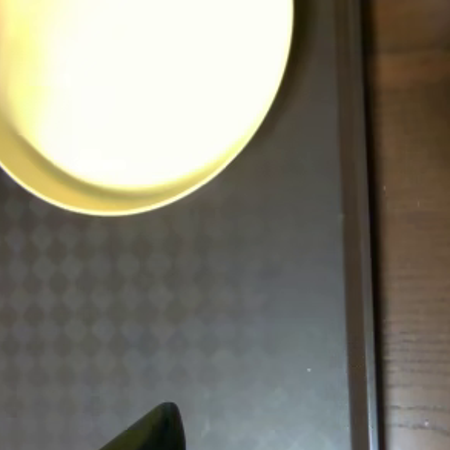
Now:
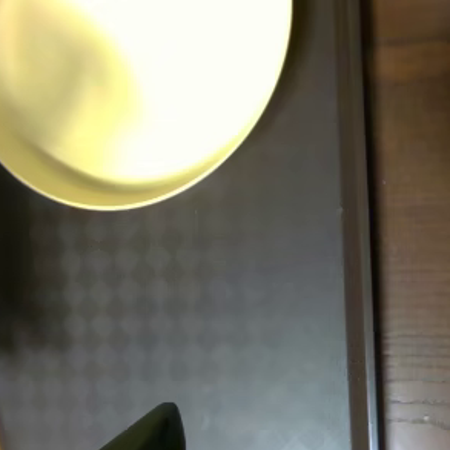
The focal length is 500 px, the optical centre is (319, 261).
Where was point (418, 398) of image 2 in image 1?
[418, 404]
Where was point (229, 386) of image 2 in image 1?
[230, 391]
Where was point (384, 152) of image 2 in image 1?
[385, 159]
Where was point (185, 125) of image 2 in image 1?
[186, 131]
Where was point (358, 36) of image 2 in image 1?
[359, 43]
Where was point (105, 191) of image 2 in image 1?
[106, 197]
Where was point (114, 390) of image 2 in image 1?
[114, 395]
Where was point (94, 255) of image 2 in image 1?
[95, 260]
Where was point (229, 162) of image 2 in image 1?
[230, 167]
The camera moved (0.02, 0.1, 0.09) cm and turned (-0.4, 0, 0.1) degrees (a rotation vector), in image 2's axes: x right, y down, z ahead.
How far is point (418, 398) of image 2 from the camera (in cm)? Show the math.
Same point in image 1: (418, 404)
Lens distortion: small
Corrected for the turn = (418, 404) rotated by (0.4, 0, -0.1) degrees = (418, 400)
Shift in y = 400 - 398 = 2 px, too small to triangulate
Depth by eye ≈ 24.3 cm
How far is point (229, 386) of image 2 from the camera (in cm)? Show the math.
Same point in image 1: (230, 391)
Lens distortion: small
Corrected for the turn = (230, 391) rotated by (0.4, 0, -0.1) degrees = (230, 387)
Shift in x = 230 - 229 = 1 px, too small to triangulate
Depth by eye ≈ 26.0 cm
